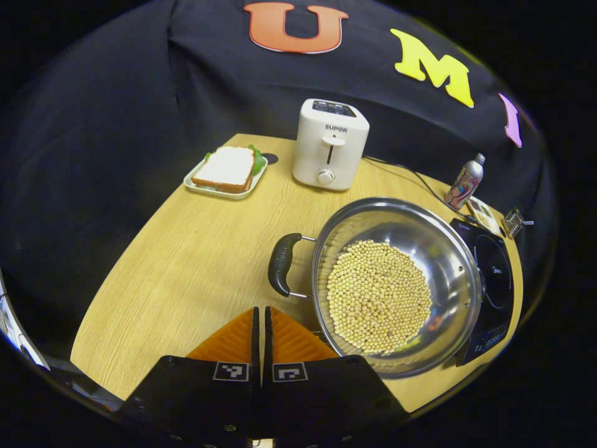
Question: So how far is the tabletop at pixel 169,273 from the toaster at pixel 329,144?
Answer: 31.1 centimeters

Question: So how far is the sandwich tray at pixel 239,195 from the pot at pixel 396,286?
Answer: 28.8 centimeters

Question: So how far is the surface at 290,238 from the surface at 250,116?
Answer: 51.7 centimeters

